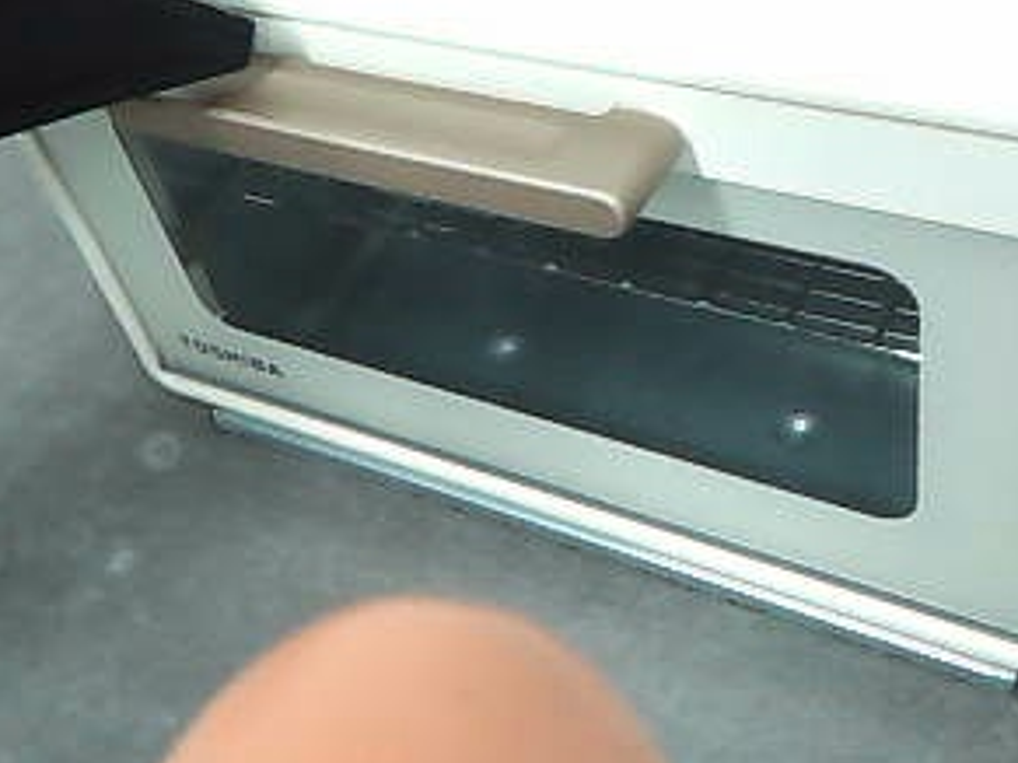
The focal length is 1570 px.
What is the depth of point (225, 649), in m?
0.497
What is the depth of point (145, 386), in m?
0.578
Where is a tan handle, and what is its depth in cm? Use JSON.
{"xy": [533, 162], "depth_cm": 31.3}
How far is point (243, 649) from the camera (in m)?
0.495
